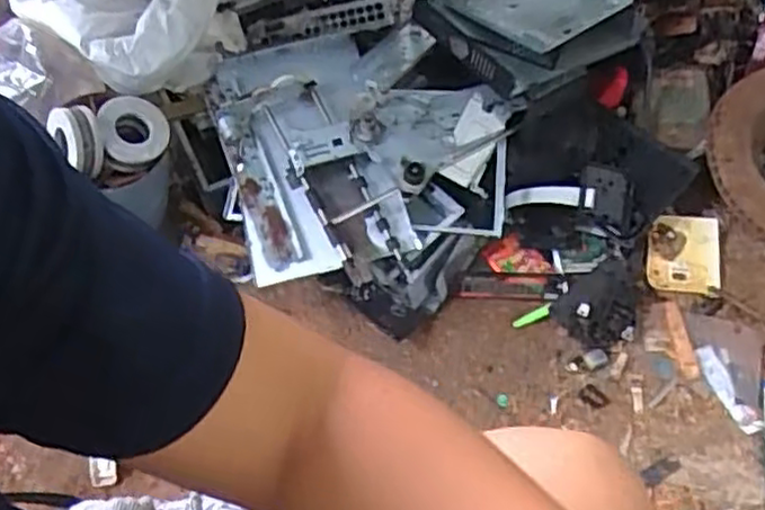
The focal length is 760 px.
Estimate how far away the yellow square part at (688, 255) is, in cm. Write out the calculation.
Opposite edges: (683, 215), (683, 294)
True size ≈ 10.5 cm
Size in the image = 294 - 215 = 79 px
Depth = focal length · true size / size in the image = 760 · 10.5 / 79 = 101.0 cm
